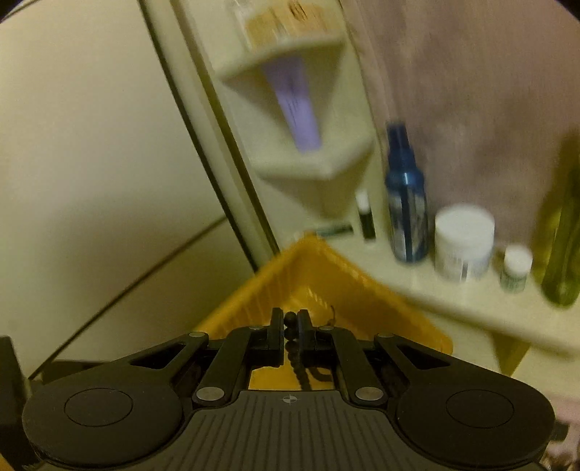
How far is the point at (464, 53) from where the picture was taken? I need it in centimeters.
~14.5 centimeters.

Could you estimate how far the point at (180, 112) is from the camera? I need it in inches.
~17.2 inches.

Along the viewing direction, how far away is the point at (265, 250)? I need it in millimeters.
~571 millimeters.

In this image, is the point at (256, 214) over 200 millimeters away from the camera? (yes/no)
Yes.

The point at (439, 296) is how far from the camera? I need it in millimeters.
~234 millimeters.

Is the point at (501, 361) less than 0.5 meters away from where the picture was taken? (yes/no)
Yes.

